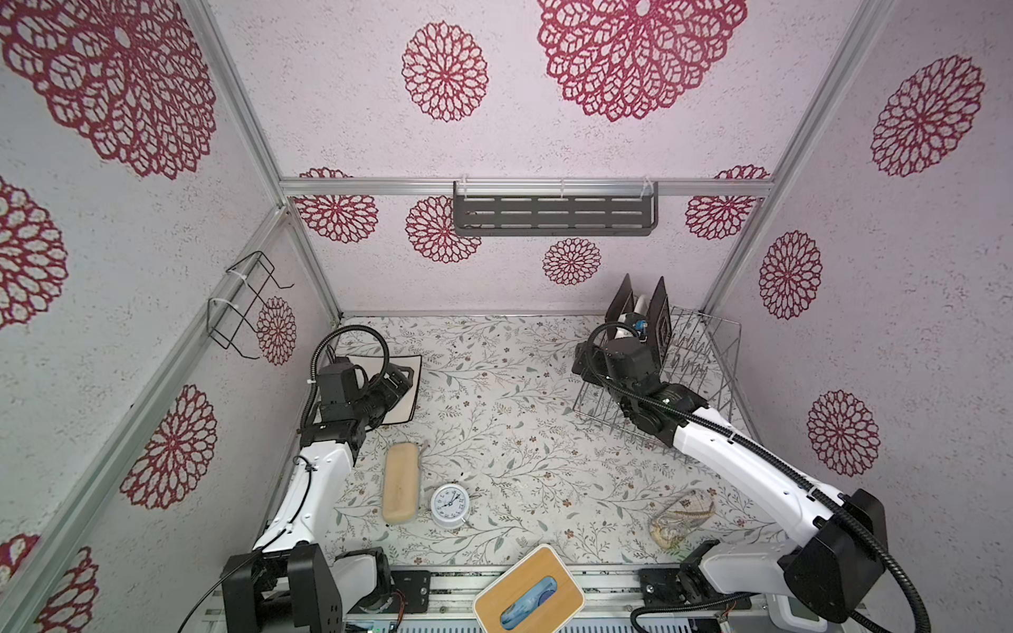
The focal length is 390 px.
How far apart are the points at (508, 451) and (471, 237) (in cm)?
57.7
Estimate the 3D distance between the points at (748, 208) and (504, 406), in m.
0.814
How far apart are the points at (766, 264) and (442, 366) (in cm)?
90.0
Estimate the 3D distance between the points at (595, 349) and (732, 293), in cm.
72.0
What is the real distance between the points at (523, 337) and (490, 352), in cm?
11.5
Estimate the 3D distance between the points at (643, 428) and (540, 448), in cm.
41.3
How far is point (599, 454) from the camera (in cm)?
94.5
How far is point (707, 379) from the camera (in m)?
1.085
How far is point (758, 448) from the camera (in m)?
0.487
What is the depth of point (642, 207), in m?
0.949
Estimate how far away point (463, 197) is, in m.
0.944
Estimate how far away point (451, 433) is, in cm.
98.1
